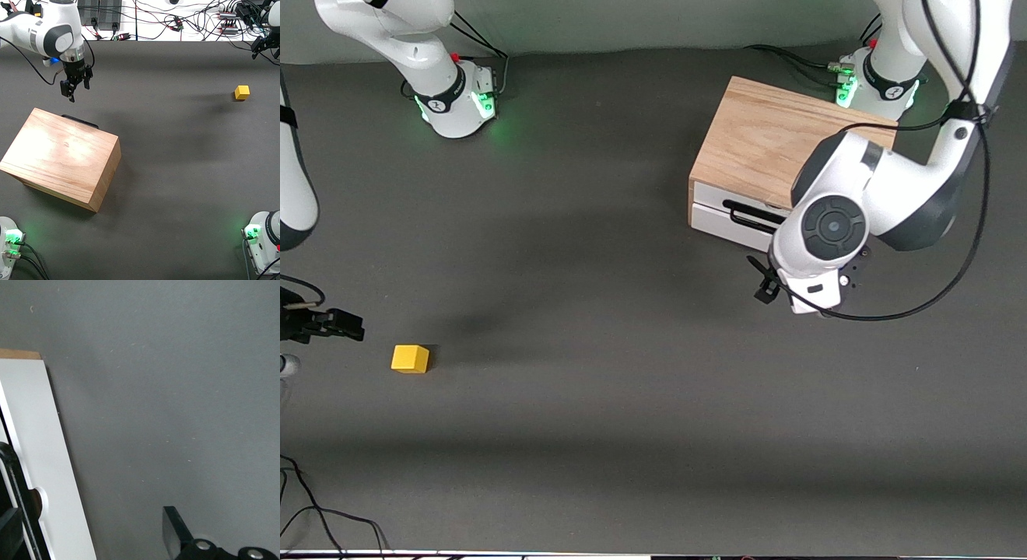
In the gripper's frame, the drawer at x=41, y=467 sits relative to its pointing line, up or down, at 12 millimeters up.
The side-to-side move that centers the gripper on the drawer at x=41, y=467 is 67 millimeters left.
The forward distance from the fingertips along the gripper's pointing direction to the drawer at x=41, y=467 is 114 millimeters.
